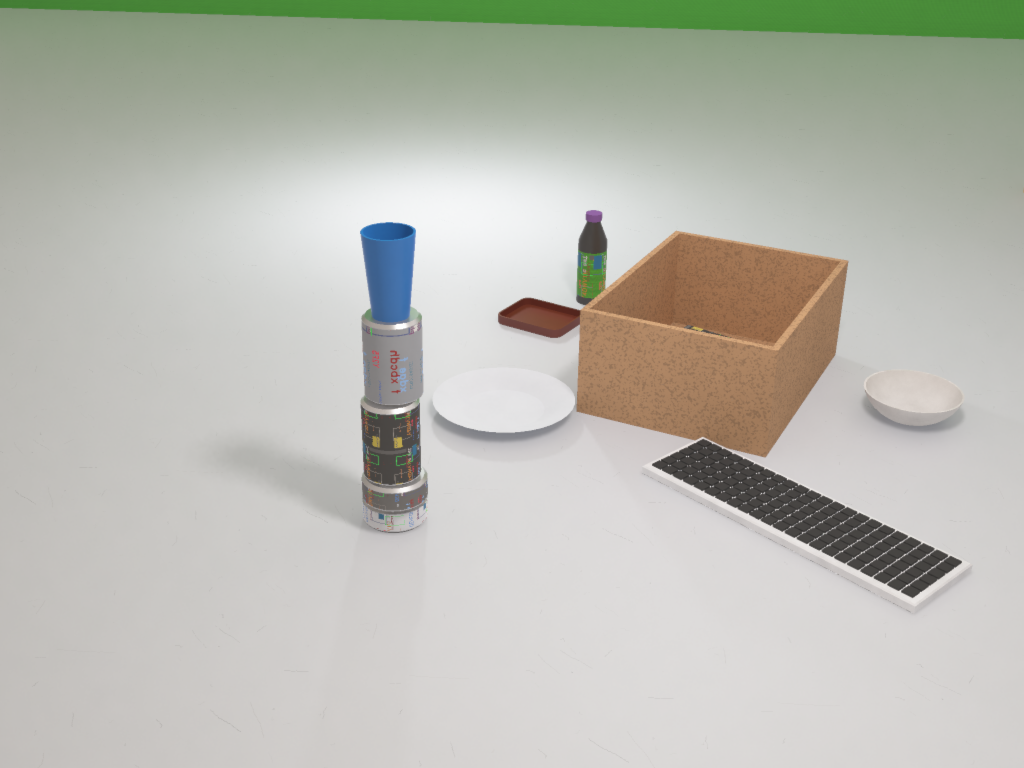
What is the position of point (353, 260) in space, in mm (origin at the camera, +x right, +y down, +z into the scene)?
(-316, -246, 2514)

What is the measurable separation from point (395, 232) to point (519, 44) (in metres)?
3.08

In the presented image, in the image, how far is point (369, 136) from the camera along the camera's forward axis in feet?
10.94

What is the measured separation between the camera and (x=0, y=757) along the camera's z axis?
1.26m

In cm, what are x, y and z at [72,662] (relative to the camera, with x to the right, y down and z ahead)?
(-48.5, 30.8, 139.4)

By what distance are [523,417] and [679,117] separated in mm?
1875

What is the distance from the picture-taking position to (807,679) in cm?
138.3

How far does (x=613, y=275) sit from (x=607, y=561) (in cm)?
98.1

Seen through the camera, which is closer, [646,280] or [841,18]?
[646,280]

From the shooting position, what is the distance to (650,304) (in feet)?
6.95

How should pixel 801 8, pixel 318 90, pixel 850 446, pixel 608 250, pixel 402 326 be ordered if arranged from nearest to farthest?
pixel 402 326 → pixel 850 446 → pixel 608 250 → pixel 318 90 → pixel 801 8

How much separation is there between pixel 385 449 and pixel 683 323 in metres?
0.83

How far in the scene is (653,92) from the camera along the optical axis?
3812mm

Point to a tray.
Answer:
(540,317)

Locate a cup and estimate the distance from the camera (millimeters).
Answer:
[389, 268], 1481 millimeters

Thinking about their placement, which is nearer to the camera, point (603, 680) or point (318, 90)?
point (603, 680)

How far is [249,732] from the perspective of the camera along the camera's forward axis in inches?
51.08

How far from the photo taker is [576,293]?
2.33 metres

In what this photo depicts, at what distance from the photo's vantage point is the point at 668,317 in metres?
2.22
